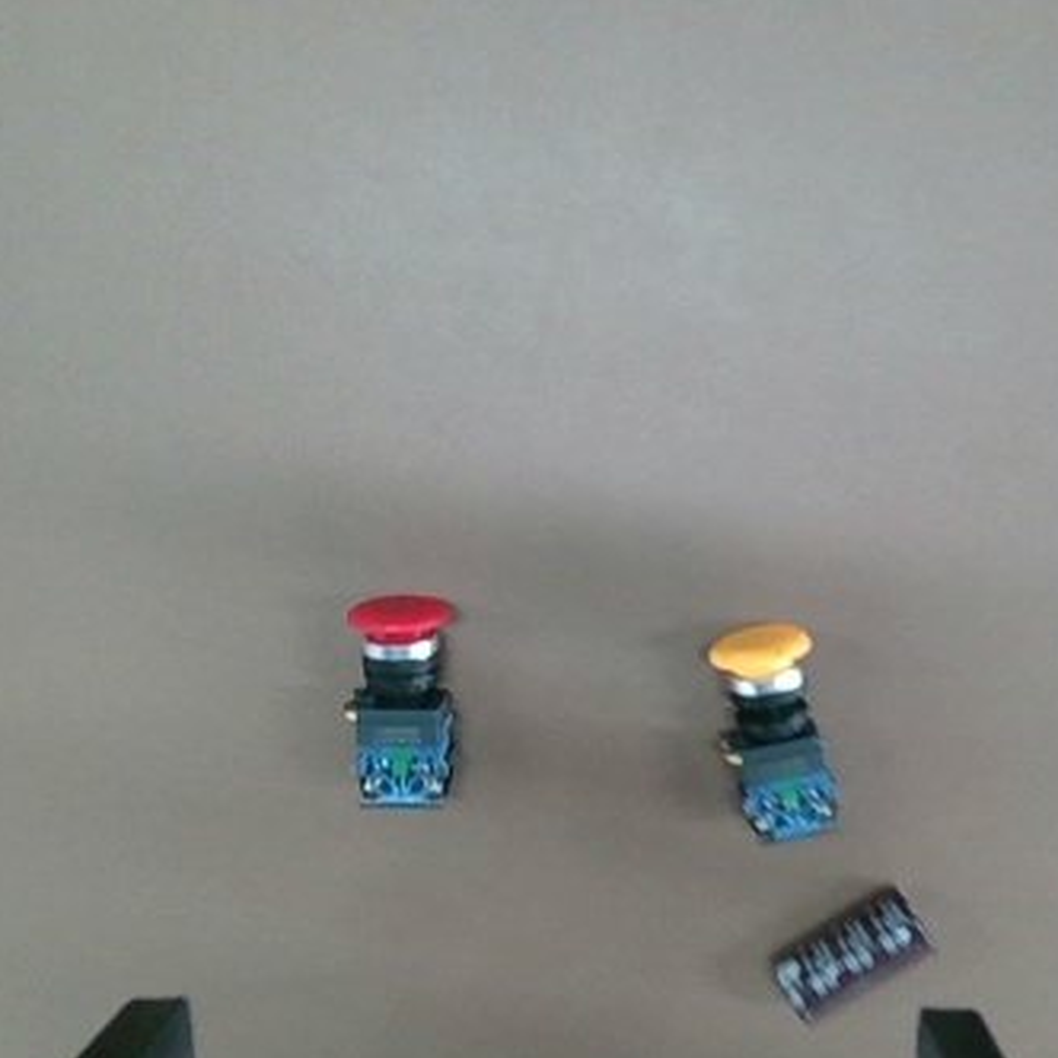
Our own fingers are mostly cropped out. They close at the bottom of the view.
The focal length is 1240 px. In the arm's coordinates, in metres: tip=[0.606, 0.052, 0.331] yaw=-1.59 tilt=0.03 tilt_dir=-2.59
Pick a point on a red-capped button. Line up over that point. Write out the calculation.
Red-capped button: at (390, 619)
Going straight down, the gripper lands at: (598, 621)
Error right in the image ≈ -0.079 m
Error up in the image ≈ 0.006 m
Image right, in the arm's axes = (cos(yaw), sin(yaw)) = (cos(-1.59), sin(-1.59)) = (-0.019, -1.000)
Image up, in the arm's axes = (-sin(yaw), cos(yaw)) = (1.000, -0.019)
Move = error right × image right + error up × image up = -0.079 × (-0.019, -1.000) + 0.006 × (1.000, -0.019) = (0.008, 0.079) m
Target = tip + move = (0.606, 0.052) + (0.008, 0.079) = (0.614, 0.131) m
Length of the move = √(0.008² + 0.079²) = 0.079 m
Lined up already (within 0.02 m)? 0.079 ≥ 0.02, so no
